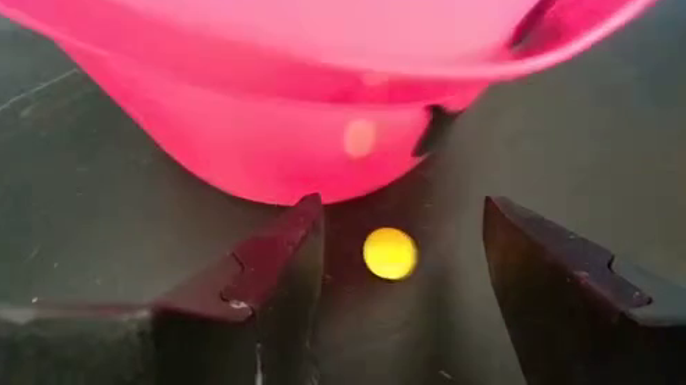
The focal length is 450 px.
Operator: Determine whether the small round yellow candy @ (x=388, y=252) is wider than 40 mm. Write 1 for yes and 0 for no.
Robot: 0
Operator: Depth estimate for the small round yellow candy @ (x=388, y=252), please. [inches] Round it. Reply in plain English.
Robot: The distance from the camera to the small round yellow candy @ (x=388, y=252) is 5 in.
